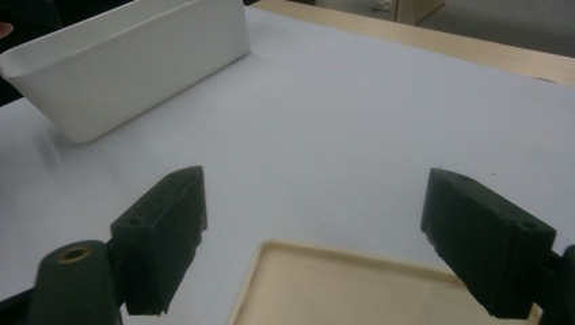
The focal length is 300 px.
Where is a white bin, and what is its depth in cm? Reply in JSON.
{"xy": [96, 71], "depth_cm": 30.6}
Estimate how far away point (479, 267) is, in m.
0.072
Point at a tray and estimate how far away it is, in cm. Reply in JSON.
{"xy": [313, 286], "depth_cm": 19.3}
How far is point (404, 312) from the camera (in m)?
0.174
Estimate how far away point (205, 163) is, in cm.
29.0
